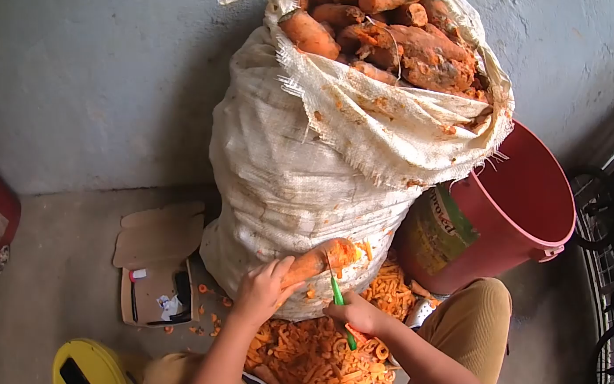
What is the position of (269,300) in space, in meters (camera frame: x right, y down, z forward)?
(-0.055, 0.155, 0.363)

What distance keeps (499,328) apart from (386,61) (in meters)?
0.469

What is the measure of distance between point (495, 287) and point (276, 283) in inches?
15.65

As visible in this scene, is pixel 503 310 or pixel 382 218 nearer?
pixel 503 310

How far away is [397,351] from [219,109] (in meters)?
0.469

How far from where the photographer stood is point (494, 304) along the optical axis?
37.2cm

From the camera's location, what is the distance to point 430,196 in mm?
694

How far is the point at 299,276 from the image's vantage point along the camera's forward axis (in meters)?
0.401

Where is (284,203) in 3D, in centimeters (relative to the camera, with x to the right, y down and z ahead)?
(-3.4, 1.7, 40.4)

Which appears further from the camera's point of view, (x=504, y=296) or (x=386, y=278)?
(x=386, y=278)

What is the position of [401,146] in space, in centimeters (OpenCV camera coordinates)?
(11.9, -5.8, 32.5)

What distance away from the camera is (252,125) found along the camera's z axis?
14.12 inches

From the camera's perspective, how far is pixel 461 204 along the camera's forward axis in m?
0.544

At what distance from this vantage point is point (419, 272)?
816mm

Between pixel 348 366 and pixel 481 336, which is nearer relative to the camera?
pixel 481 336

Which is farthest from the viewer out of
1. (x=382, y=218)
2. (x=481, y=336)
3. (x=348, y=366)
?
(x=348, y=366)

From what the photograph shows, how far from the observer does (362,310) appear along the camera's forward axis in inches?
14.50

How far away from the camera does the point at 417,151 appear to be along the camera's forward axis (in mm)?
335

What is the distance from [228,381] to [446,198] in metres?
0.596

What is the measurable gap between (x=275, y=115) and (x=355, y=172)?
13.6 cm

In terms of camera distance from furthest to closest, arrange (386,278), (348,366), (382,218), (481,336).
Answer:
1. (386,278)
2. (348,366)
3. (382,218)
4. (481,336)

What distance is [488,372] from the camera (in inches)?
11.97

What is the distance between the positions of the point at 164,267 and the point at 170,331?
211mm
